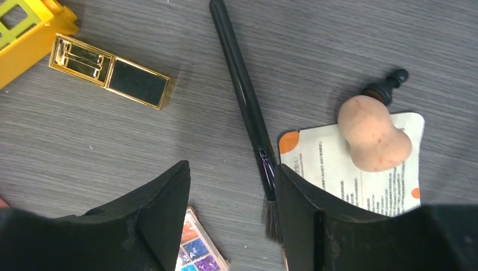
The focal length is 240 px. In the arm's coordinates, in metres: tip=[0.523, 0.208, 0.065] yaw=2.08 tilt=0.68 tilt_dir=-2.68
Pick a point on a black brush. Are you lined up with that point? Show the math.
Black brush: pixel (248, 101)
Spot straight below the gripper: (230, 150)
Offset right in the picture ≈ 0.013 m
Offset up in the picture ≈ 0.038 m
Picture right, in the arm's axes = (cos(yaw), sin(yaw)) = (cos(2.08), sin(2.08)) = (-0.487, 0.873)
Picture up, in the arm's axes = (-sin(yaw), cos(yaw)) = (-0.873, -0.487)
Move = offset right × picture right + offset up × picture up = 0.013 × (-0.487, 0.873) + 0.038 × (-0.873, -0.487) = (-0.040, -0.007) m
Target = tip + move = (0.523, 0.208) + (-0.040, -0.007) = (0.483, 0.201) m
Length of the move = √((-0.040)² + (-0.007)²) = 0.041 m
Lined up (within 0.02 m)? 0.041 ≥ 0.02, so no
